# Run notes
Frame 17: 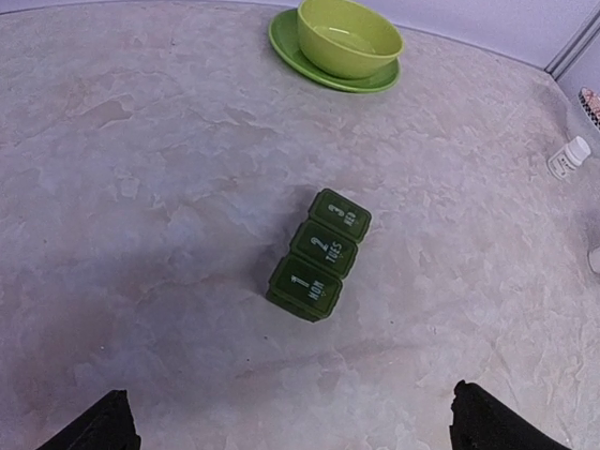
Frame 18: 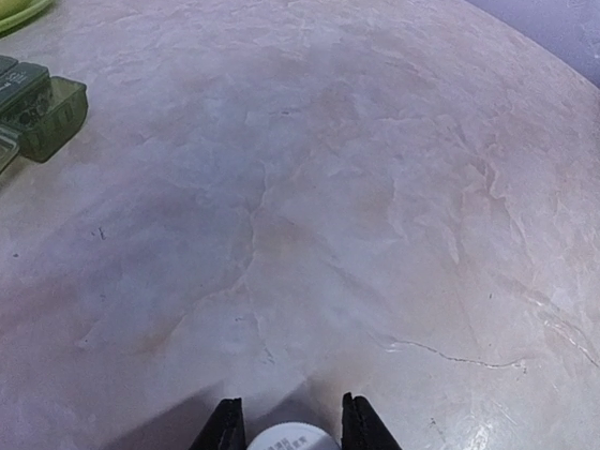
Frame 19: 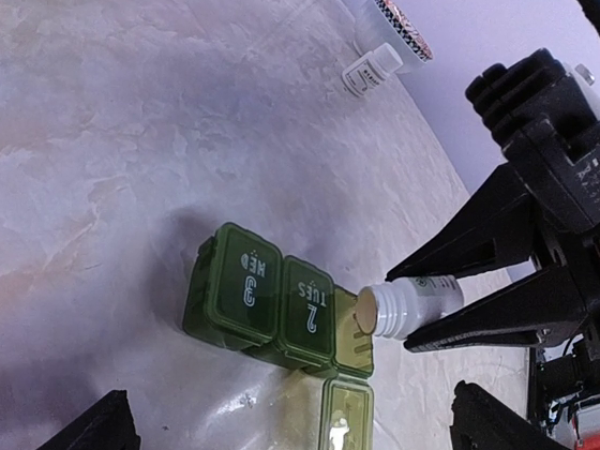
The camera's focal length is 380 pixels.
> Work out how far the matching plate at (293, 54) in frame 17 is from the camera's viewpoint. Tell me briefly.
About 0.354 m.
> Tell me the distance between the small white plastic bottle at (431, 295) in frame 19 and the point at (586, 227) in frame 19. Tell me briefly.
About 0.081 m apart.
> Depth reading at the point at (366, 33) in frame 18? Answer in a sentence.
The depth is 0.278 m.
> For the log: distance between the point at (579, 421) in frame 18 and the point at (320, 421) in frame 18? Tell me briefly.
About 0.110 m.
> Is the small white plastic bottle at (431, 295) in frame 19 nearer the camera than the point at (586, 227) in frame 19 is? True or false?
false
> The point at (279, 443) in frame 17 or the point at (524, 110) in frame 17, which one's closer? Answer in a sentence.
The point at (279, 443) in frame 17 is nearer.
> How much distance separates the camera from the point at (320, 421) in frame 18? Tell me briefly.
0.103 m.
